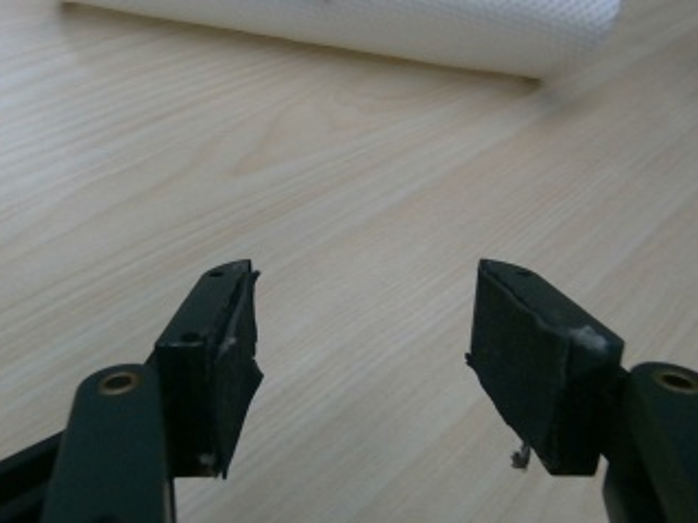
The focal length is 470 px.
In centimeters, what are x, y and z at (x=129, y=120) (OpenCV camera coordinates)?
(-10.1, -6.5, 21.3)

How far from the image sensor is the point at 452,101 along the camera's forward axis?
0.26 meters

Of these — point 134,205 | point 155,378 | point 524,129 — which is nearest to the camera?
point 155,378

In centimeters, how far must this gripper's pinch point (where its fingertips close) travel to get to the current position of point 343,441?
5.9

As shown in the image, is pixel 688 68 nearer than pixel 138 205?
No

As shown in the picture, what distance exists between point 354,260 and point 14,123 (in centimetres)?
16.2

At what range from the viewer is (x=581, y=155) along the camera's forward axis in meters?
0.25

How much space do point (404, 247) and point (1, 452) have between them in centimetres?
14.9

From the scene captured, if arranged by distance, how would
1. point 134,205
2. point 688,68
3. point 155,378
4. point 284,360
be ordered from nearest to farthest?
point 155,378 → point 284,360 → point 134,205 → point 688,68

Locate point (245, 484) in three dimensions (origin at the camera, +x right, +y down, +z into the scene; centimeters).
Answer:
(-3.0, 6.5, 13.5)

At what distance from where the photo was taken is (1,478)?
5.9 centimetres

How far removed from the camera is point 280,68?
255 millimetres

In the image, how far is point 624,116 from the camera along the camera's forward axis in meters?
0.28

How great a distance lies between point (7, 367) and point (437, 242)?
158 millimetres

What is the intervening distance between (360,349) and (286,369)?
0.03m

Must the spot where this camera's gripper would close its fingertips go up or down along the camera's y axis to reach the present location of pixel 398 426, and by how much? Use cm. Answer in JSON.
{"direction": "down", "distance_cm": 4.6}

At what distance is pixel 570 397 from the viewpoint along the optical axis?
0.07m

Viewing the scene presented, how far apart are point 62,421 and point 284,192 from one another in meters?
0.12

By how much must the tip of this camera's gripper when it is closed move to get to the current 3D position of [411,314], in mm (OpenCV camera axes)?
(18, 13, 62)

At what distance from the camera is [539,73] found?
277 mm

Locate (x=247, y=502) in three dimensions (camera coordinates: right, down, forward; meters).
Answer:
(-0.029, 0.068, 0.132)

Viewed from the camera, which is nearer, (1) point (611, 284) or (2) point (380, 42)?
(1) point (611, 284)

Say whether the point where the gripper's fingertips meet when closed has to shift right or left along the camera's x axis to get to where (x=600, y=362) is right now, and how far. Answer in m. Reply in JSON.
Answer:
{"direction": "right", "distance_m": 0.032}

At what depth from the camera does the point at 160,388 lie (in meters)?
0.07

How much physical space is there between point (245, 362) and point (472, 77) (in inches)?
9.77

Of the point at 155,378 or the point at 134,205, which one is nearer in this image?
the point at 155,378

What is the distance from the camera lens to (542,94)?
27.9 centimetres
